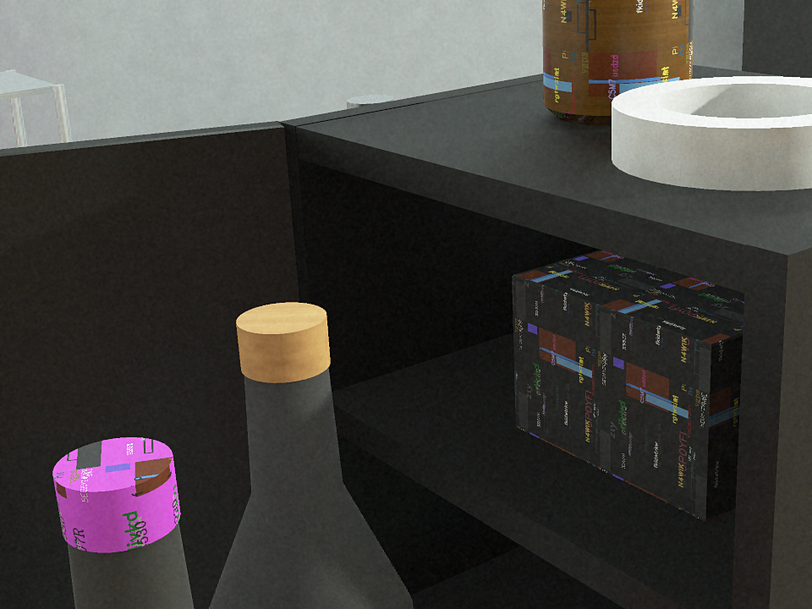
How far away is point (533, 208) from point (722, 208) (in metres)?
0.077

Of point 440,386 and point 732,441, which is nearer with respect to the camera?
point 732,441

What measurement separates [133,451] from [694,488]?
0.290 m

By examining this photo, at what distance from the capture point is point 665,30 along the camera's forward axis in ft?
1.879

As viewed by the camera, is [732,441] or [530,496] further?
[530,496]

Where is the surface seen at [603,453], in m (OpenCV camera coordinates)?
(0.092, 0.070, 0.576)

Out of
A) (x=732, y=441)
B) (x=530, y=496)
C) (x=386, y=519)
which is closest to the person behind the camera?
(x=732, y=441)

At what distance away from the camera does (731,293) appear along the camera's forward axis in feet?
1.836

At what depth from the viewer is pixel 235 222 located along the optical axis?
0.645 metres

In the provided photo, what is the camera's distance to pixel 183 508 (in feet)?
2.263

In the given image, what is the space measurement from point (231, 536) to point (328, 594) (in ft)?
0.978

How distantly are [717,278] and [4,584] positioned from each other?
44.6 cm

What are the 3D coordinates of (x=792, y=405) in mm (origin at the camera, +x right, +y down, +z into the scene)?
(129, 34, 413)

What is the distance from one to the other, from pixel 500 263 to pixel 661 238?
301 mm

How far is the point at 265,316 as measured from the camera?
1.349 feet

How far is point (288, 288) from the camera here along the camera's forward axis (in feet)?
2.179

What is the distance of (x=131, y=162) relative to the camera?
24.49 inches

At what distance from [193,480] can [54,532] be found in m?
0.079

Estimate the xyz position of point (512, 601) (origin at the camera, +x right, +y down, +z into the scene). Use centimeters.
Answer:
(6.4, 18.0, 74.7)

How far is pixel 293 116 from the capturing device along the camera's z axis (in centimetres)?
305.7

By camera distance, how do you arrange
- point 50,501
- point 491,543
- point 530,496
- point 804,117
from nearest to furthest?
point 804,117 < point 530,496 < point 50,501 < point 491,543

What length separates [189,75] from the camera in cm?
306.6
